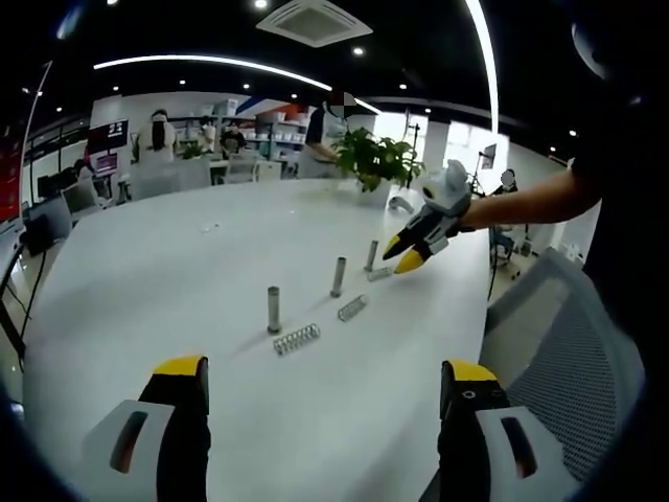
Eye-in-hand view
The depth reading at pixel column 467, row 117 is 3737 millimetres.
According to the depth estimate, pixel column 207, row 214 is 569 millimetres from the camera.
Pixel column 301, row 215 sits 640 millimetres from the camera.
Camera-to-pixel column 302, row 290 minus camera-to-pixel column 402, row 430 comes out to 174 millimetres.
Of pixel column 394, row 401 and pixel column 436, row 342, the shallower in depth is pixel column 394, row 401.
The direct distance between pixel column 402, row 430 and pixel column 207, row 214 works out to 663 millimetres.
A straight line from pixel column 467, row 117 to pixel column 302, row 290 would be 5905 millimetres long.
